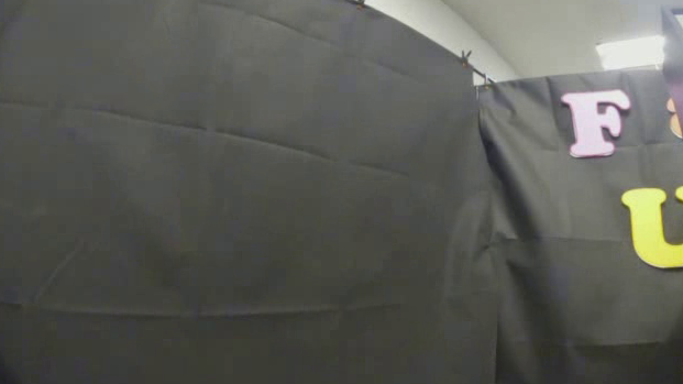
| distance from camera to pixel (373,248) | 922 millimetres |
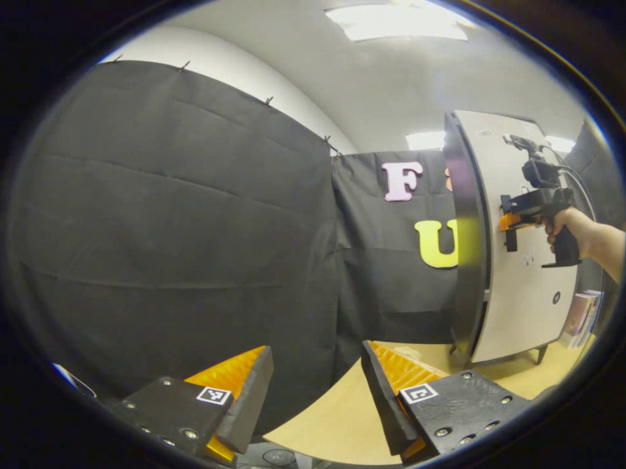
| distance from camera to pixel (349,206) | 1420 millimetres |
